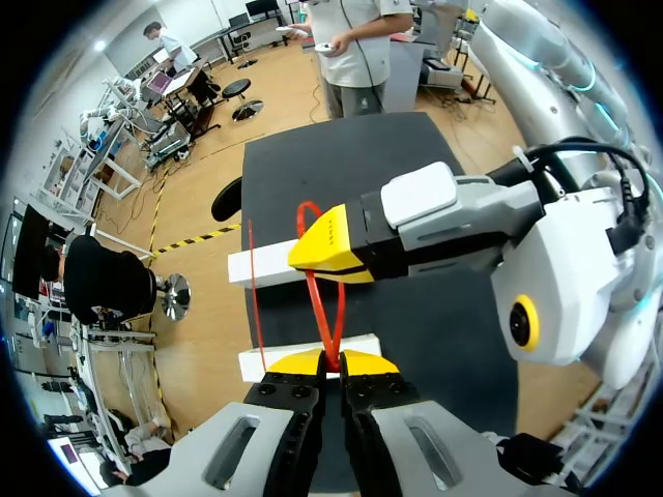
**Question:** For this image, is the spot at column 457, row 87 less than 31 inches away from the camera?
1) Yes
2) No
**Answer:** 2

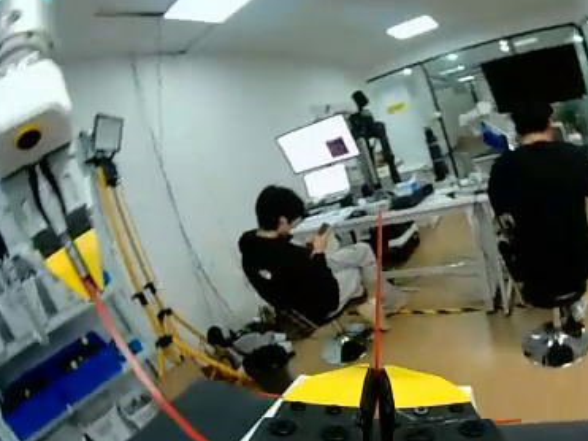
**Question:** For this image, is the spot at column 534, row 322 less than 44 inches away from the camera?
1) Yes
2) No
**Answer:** 2

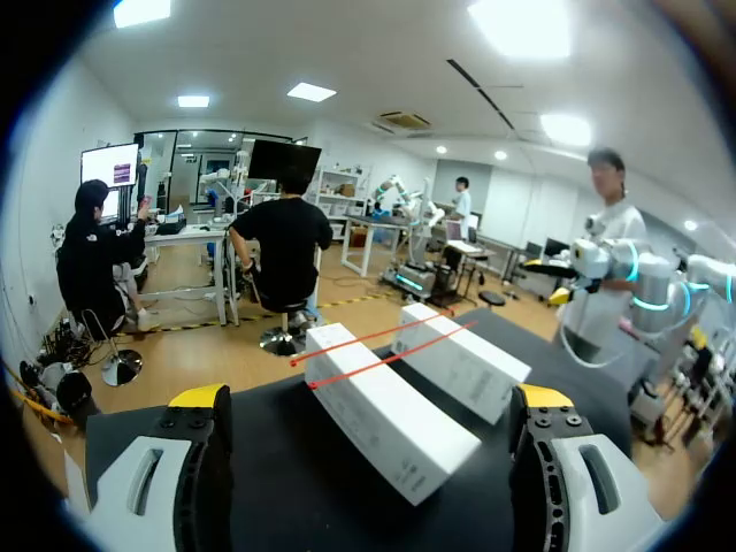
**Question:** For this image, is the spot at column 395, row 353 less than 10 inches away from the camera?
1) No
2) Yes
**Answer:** 1

